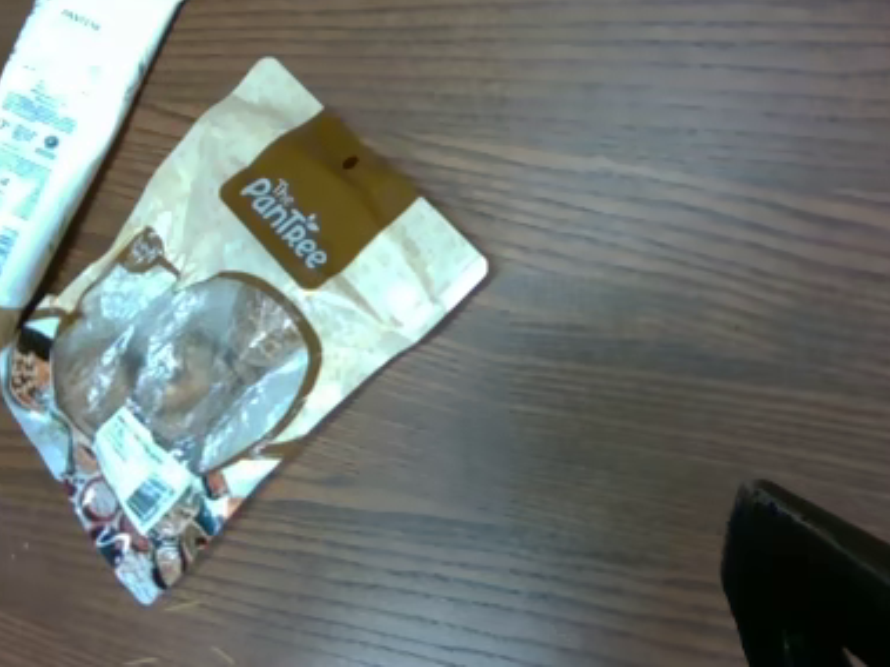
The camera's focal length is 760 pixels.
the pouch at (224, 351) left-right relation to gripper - Left.
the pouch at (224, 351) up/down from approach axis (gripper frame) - 11.9 cm down.
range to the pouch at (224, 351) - 34.8 cm.
